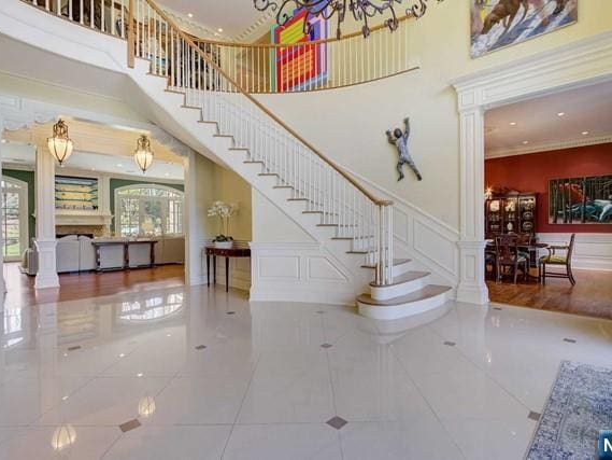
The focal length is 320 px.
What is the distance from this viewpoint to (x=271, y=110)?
19.9ft

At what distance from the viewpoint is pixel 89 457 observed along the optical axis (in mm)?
1600

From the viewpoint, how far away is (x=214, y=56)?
24.9 feet

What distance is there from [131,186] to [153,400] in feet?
41.9

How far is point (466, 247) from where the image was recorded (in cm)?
448

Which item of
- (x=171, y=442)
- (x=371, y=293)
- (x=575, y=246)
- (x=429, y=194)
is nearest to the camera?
(x=171, y=442)

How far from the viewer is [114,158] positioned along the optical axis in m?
10.1

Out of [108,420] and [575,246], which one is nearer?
[108,420]

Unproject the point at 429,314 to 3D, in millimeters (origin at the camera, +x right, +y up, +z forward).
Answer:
(1574, -1063, 3974)

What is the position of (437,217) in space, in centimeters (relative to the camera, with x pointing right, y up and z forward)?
(201, 20, 478)

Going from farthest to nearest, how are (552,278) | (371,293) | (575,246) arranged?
(575,246) → (552,278) → (371,293)

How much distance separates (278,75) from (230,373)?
21.0 feet

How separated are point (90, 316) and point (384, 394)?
391 cm

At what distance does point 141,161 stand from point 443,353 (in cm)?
636

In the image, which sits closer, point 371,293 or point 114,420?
point 114,420

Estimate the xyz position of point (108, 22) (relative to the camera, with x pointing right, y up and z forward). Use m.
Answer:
(-3.85, 4.05, 6.39)

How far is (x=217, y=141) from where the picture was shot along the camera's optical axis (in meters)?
5.07

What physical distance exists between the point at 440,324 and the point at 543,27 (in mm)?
3896

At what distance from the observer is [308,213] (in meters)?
4.81

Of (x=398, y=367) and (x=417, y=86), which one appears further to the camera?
(x=417, y=86)

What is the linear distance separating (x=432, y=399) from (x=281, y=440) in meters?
1.01

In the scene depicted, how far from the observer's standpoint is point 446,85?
4.67 meters

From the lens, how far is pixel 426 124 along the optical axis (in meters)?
4.87
